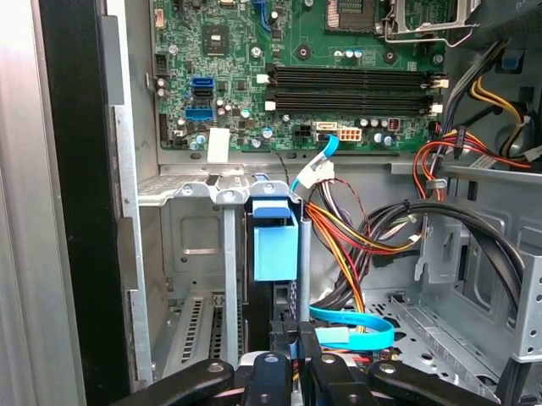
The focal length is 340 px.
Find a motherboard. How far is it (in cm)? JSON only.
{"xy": [279, 74], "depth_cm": 27.2}
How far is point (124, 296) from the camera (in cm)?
14.0
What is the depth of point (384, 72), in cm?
28.2
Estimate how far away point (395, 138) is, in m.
0.299
